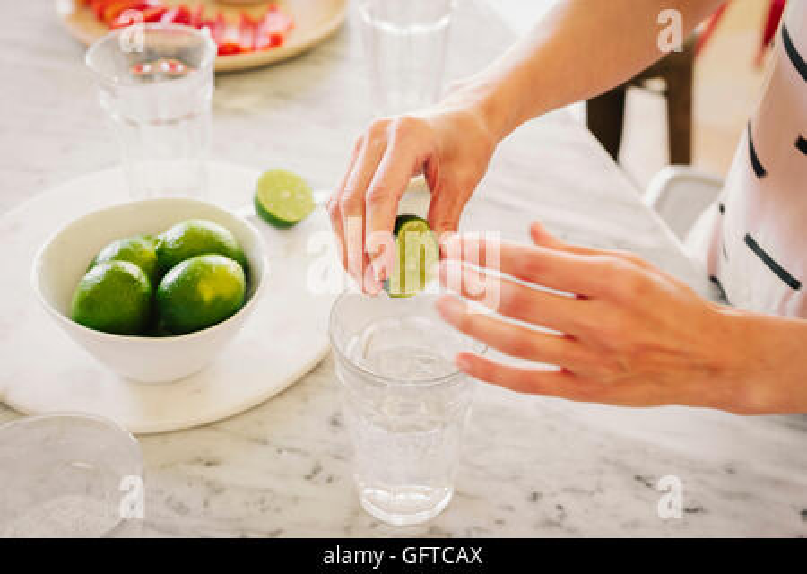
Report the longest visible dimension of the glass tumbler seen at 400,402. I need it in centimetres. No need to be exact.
Somewhere around 13 cm.

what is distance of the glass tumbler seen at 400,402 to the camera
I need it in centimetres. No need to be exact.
Maybe 66 cm.

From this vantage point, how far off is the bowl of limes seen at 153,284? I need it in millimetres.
Maybe 738 mm.

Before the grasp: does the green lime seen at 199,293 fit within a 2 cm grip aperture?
Nope

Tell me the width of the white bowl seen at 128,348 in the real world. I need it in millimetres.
About 140 mm across.

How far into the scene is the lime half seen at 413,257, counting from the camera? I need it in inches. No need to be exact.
Roughly 28 in from the viewpoint.

